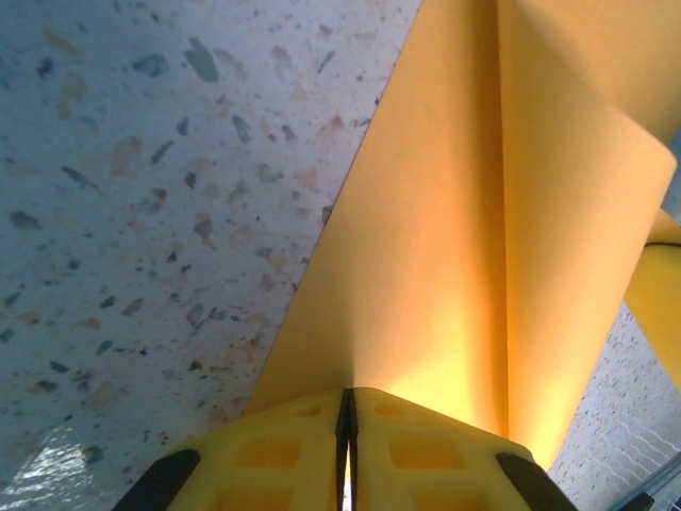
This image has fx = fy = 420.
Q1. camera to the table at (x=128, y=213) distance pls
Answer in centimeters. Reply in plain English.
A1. The depth of the table at (x=128, y=213) is 5.3 cm.

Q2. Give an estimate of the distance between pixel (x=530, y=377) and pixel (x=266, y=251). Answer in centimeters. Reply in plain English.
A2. Measured point to point, pixel (x=530, y=377) and pixel (x=266, y=251) are 9.0 cm apart.

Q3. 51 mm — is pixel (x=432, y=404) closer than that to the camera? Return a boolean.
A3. False

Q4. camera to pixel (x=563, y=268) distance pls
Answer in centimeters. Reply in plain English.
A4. Relative to the camera, pixel (x=563, y=268) sits at a depth of 9.8 cm.

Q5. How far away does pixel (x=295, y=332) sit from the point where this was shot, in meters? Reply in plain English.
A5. The range from the camera to pixel (x=295, y=332) is 0.077 m.

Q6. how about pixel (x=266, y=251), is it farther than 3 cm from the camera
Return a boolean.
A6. True

